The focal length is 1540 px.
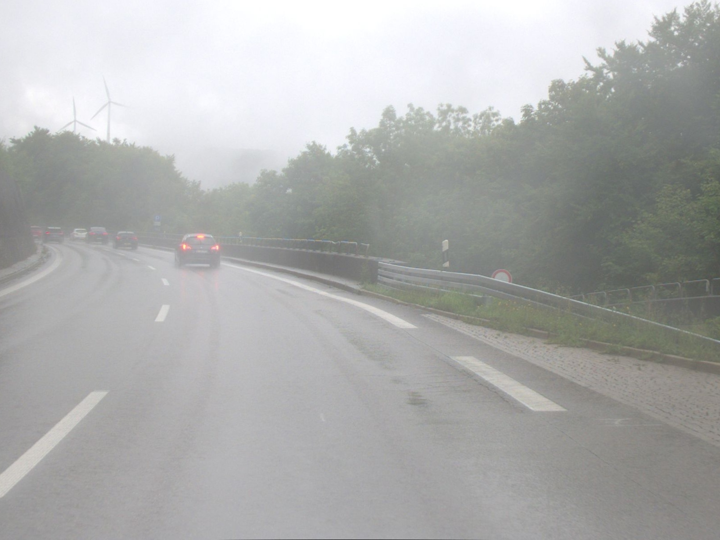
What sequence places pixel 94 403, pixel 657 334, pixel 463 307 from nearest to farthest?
pixel 94 403 < pixel 657 334 < pixel 463 307

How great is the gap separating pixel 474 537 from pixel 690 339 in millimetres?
11423

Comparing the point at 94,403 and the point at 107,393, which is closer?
the point at 94,403

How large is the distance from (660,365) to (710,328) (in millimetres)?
1778

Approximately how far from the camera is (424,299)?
3261cm

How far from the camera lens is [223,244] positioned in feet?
216

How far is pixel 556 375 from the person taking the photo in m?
16.8

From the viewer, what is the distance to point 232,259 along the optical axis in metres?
66.0

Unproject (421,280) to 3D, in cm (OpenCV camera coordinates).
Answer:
(152, 25, 3780)

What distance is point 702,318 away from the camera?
18415mm

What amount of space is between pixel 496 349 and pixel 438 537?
12.9 metres

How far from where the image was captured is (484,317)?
26.6 m

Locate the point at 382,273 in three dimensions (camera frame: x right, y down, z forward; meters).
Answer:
(0.61, 0.09, 42.56)

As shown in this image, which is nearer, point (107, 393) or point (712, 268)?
point (107, 393)

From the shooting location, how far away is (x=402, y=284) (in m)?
36.5

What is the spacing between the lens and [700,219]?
1622 cm

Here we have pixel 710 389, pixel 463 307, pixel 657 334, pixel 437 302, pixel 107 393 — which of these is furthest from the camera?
pixel 437 302

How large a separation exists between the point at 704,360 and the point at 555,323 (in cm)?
560

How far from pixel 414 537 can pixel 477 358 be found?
11.1 m

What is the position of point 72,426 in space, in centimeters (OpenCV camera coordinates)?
(-227, 123, 1217)

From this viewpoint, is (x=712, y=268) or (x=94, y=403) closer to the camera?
(x=94, y=403)

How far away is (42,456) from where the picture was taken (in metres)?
10.4

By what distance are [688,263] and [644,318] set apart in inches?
157
